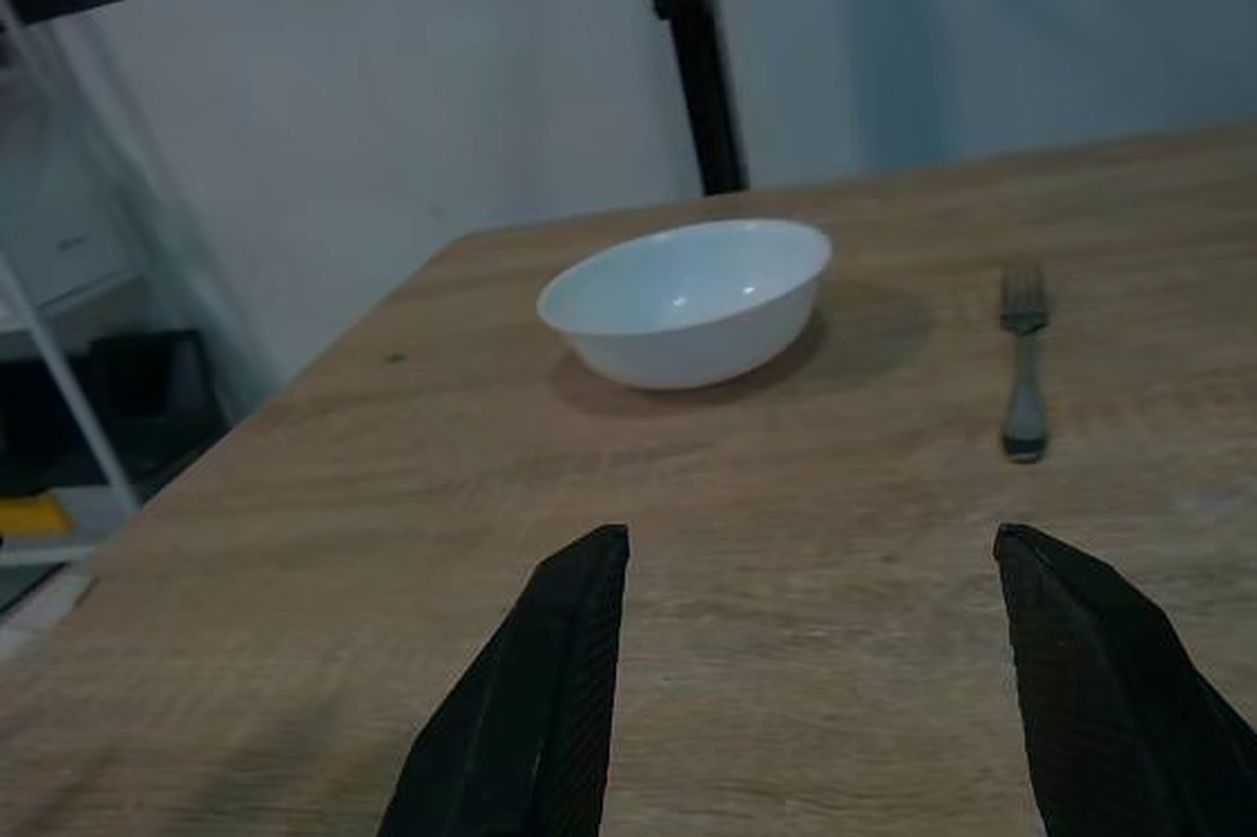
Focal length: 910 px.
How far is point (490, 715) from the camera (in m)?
0.07
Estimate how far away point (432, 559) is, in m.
0.34
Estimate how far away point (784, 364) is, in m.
0.44
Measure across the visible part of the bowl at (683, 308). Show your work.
Physical size ~ 12.3 cm
Endpoints: (565, 340), (824, 271)
Apparent size = sqrt((824 - 565)**2 + (340 - 271)**2) = 268 px
